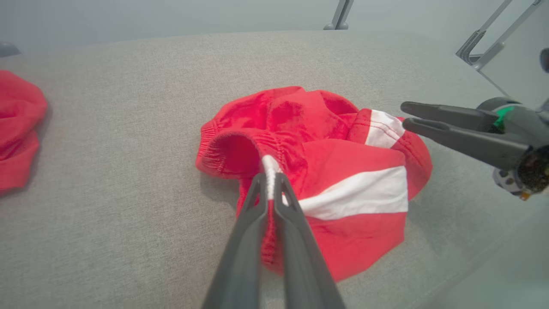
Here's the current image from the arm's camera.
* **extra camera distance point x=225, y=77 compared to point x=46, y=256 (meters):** 0.135
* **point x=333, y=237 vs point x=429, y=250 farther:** point x=429, y=250
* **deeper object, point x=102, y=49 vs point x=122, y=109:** point x=102, y=49
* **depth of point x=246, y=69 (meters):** 0.307
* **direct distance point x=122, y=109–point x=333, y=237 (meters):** 0.257
